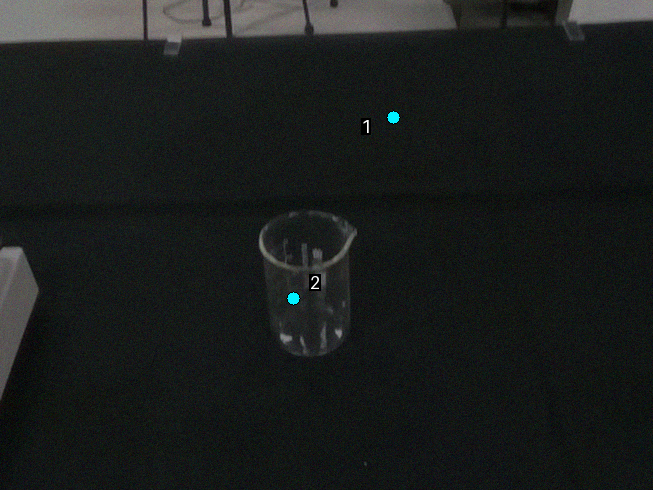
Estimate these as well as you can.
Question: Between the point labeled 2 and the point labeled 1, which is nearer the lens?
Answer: point labeled 2

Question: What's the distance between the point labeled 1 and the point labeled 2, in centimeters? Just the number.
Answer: 34.9

